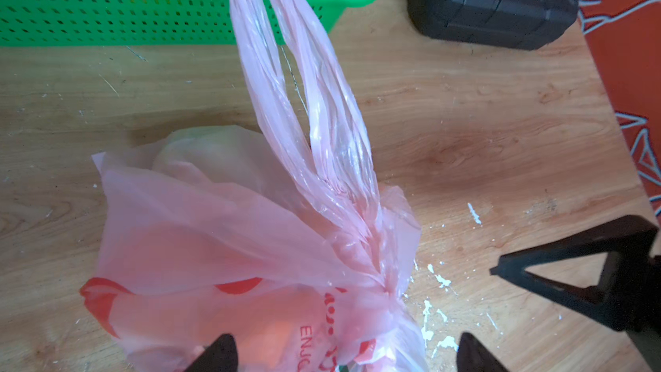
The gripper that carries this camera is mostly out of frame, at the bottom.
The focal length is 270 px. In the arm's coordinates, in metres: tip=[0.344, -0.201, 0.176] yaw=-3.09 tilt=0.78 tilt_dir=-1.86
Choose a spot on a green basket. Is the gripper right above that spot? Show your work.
Green basket: pixel (81, 5)
Where the gripper would land: (287, 302)
Error right in the image ≈ -0.156 m
Error up in the image ≈ 0.191 m
Image right, in the arm's axes = (cos(yaw), sin(yaw)) = (cos(-3.09), sin(-3.09)) = (-0.999, -0.052)
Image up, in the arm's axes = (-sin(yaw), cos(yaw)) = (0.052, -0.999)
Move = error right × image right + error up × image up = -0.156 × (-0.999, -0.052) + 0.191 × (0.052, -0.999) = (0.166, -0.183) m
New position = tip + move = (0.344, -0.201) + (0.166, -0.183) = (0.510, -0.384) m
Distance to move = √(0.166² + (-0.183)²) = 0.247 m
Lined up (within 0.02 m)? 0.247 ≥ 0.02, so no
